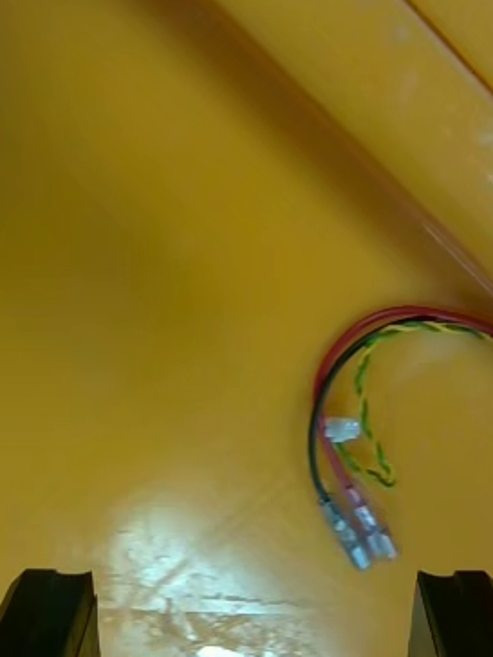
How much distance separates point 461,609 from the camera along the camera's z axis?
0.098 m

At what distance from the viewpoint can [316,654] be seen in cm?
20.7

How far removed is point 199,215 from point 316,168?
0.028m

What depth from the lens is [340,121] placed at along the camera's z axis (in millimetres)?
87

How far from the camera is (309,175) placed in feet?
0.501

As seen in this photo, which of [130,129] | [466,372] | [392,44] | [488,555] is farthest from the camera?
[488,555]

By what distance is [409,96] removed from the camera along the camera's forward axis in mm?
83

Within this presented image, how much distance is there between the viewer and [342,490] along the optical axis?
184 mm

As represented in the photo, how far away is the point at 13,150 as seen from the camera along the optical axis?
15.2 centimetres

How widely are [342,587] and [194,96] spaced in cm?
13.3

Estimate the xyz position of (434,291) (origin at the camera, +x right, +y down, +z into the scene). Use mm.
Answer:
(43, -9, 163)

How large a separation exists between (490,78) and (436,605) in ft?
0.226

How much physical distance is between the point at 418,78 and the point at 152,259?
90 millimetres

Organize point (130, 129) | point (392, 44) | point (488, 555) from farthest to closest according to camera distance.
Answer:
point (488, 555) → point (130, 129) → point (392, 44)

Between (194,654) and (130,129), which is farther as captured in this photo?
(194,654)

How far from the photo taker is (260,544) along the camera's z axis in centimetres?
19.2

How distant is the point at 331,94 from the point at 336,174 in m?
0.069

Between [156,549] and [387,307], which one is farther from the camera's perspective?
[156,549]

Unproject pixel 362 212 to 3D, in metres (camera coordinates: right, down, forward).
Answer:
(0.026, -0.026, 0.156)

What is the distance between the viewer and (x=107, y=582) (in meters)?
0.199

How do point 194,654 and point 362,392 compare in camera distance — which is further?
point 194,654

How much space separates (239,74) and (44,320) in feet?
0.238

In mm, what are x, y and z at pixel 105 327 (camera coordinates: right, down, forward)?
(-33, 0, 169)
